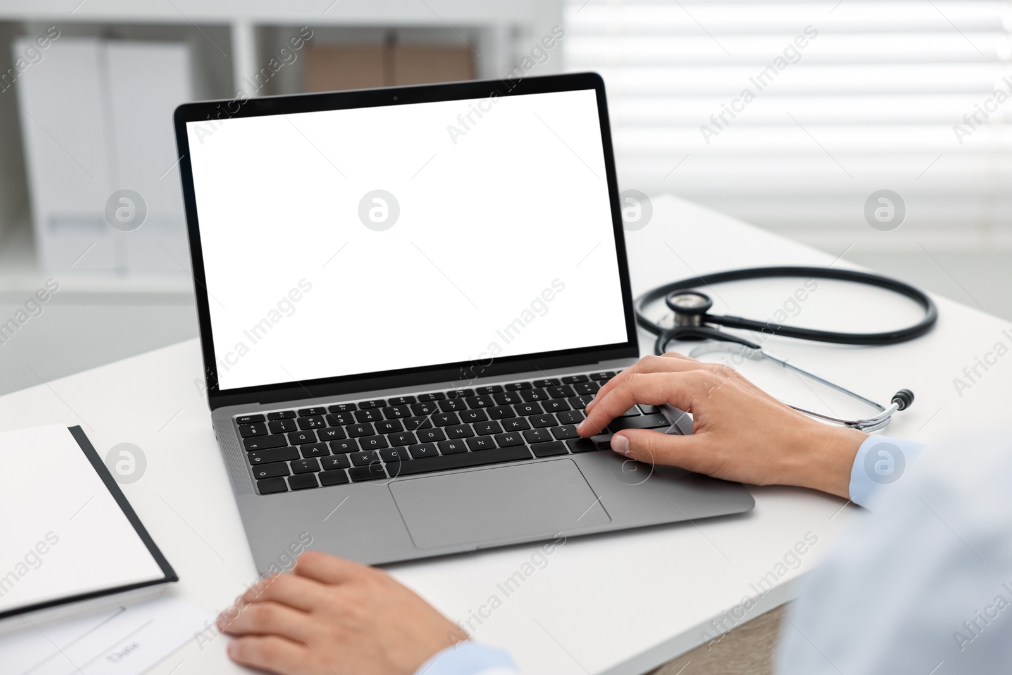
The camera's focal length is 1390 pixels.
Query: In terms of distance from the camera, does the stethoscope exceed the light blue shirt sleeve located at (880, 467)? Return a boolean.
Result: true
Query: Depth-wise, which is further back, the laptop or point (411, 501)? Reply in plain English.
Result: The laptop lies farther out.
Query: Estimate the distance that separates the stethoscope located at (741, 346) and the light blue shirt sleeve located at (880, 467). Reply in plain English.
Result: Approximately 0.217 m.
Query: the depth at the laptop keyboard? Reply in plain English.
Result: It's 0.865 m away.
Query: From the camera, how far is the black keyboard key located at (465, 460)? Reply in plain English.
Result: About 0.839 m from the camera.
